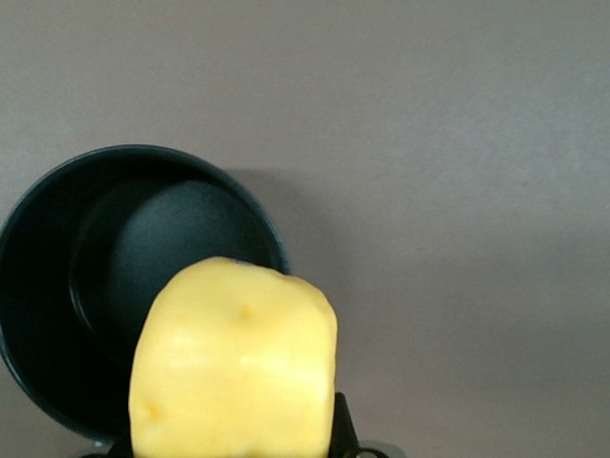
What is the direct line distance between the empty pot located at [130, 283] and the potato located at [233, 395]? Round it.
0.23 m
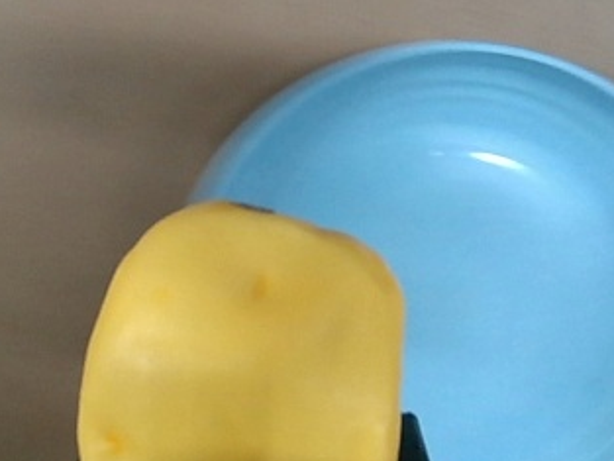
What is the direct line distance between the potato located at [242, 418] and the point at [208, 132]? Round it.
0.17 m
